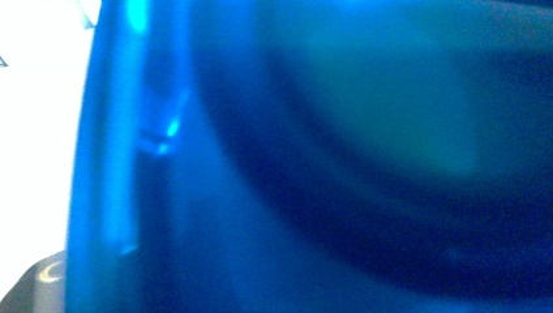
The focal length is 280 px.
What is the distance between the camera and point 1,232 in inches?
7.07
